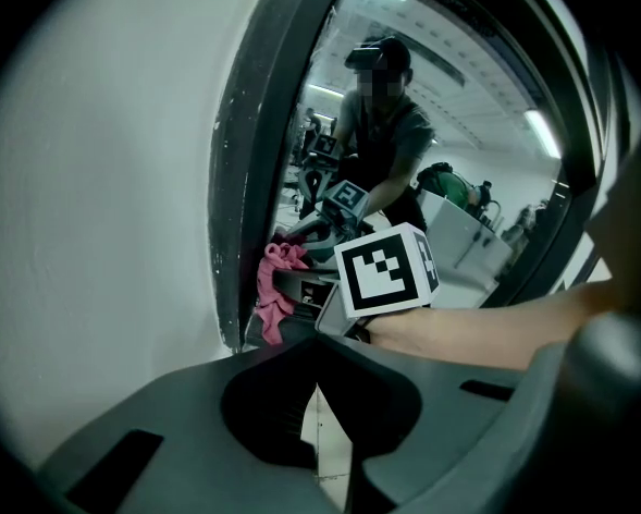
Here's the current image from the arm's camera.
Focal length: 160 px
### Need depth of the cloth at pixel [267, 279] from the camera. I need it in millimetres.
Estimated at 230 mm.

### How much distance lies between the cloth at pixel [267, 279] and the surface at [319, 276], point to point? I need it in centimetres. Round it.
It comes to 9 cm.

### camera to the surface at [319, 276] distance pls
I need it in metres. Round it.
Somewhere near 0.18 m.

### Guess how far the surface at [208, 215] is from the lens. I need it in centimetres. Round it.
That's 13 cm.

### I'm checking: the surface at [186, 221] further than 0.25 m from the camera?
Nope.

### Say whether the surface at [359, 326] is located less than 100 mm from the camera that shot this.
Nope.

